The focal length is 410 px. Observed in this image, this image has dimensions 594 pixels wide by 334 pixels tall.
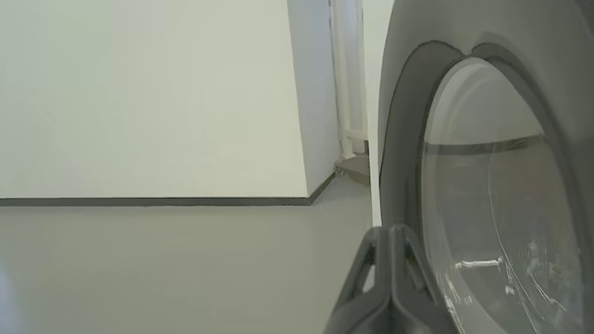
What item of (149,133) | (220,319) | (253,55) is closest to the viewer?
(220,319)

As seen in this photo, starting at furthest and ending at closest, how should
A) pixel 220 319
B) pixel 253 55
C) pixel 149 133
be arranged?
pixel 149 133 > pixel 253 55 > pixel 220 319

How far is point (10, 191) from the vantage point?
2039mm

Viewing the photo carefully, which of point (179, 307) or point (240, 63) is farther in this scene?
point (240, 63)

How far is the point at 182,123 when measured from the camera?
1963 mm

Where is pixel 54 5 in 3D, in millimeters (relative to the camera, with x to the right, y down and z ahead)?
(-940, -636, 1769)

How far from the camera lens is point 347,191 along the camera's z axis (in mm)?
1874

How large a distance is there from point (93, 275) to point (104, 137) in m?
0.75

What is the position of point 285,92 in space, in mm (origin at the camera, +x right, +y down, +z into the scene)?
(-39, -308, 1726)

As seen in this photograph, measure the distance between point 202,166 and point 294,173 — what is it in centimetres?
45.3

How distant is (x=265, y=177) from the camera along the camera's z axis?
185.9 centimetres

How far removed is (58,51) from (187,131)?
578 mm

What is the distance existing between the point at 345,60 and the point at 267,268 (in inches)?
42.26

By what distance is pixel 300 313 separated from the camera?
3.274ft

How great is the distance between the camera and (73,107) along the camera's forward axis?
6.188 ft

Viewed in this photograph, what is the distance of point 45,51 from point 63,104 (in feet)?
0.71

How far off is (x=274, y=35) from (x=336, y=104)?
1.623 feet

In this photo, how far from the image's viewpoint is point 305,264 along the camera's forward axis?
125.2 cm

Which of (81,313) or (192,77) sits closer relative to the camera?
(81,313)

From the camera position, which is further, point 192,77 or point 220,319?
point 192,77

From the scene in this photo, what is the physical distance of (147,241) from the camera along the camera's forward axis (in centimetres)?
157.0

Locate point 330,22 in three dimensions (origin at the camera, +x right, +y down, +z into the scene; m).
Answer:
(0.161, -0.659, 1.858)

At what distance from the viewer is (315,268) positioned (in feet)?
3.97
